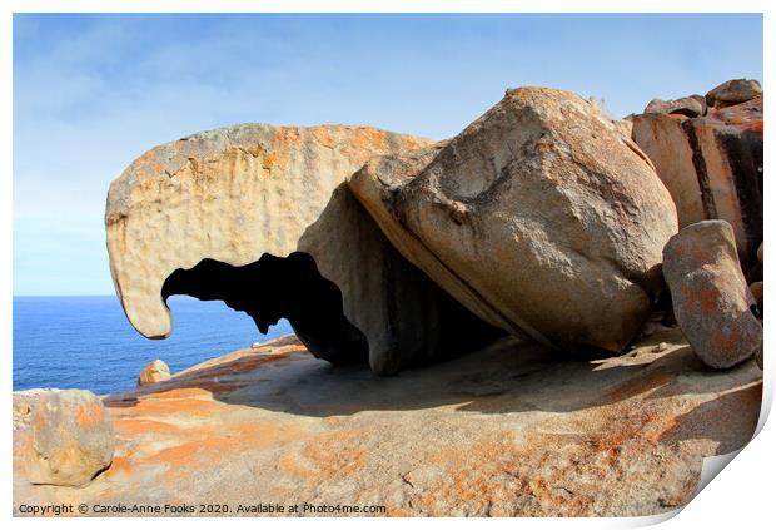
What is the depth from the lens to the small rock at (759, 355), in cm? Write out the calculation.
Opposite edges: (762, 344), (762, 370)
Real size across the view ≈ 15.8 cm
Size in pixels = 370 − 344 = 26 px
Focal length ≈ 650 px
Depth = focal length × real size / size in pixels = 650 × 15.8 / 26 = 395.0 cm
